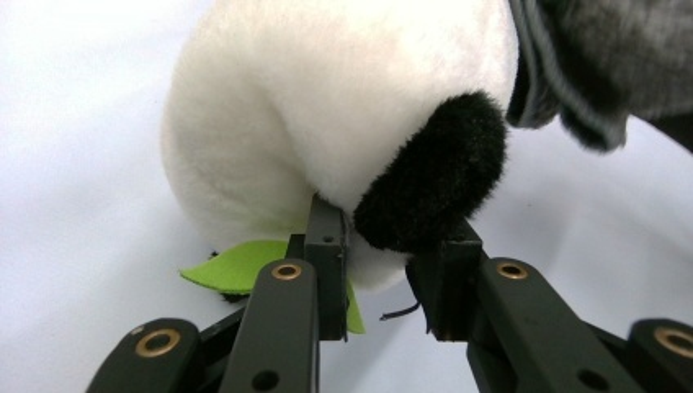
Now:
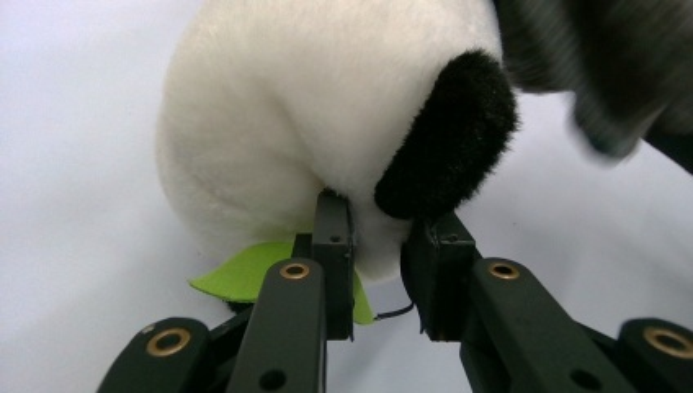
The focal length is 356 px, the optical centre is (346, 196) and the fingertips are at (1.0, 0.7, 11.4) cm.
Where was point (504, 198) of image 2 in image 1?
[518, 183]
